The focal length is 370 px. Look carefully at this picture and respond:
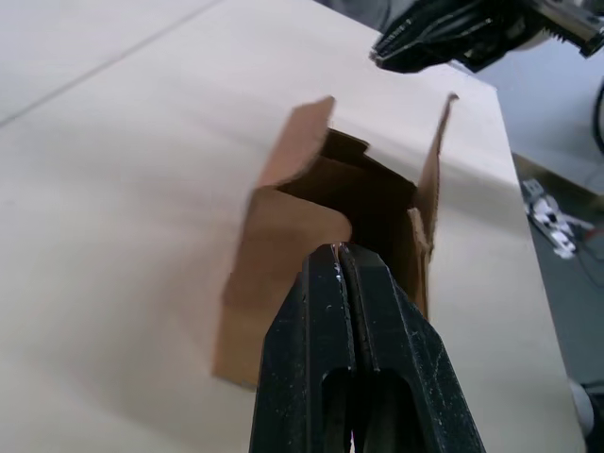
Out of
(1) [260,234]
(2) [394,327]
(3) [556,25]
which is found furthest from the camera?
(3) [556,25]

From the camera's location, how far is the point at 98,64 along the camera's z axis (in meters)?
0.27

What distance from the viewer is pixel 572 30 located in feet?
0.55

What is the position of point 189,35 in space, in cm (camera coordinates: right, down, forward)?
(-10.3, -17.3, 34.1)

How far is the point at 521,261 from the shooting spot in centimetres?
28.5

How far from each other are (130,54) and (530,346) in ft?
1.15

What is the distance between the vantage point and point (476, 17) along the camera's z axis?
17.4 cm

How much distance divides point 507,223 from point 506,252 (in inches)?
1.65

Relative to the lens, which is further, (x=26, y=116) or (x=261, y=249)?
(x=26, y=116)

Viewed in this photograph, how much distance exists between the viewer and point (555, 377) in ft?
0.71

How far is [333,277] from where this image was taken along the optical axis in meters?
0.07

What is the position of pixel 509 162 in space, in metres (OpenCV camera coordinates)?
(0.226, -0.066, 0.402)

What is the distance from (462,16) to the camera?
172 millimetres

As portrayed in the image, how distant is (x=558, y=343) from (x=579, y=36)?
18.0 centimetres

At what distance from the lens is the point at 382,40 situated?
0.17 metres

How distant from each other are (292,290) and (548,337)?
9.38 inches

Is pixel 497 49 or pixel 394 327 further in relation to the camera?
pixel 497 49

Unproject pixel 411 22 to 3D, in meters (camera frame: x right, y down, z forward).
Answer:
(0.051, -0.093, 0.170)

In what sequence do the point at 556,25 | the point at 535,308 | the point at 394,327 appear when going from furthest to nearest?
the point at 535,308
the point at 556,25
the point at 394,327

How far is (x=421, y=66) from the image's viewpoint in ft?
0.59

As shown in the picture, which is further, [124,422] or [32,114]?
[32,114]
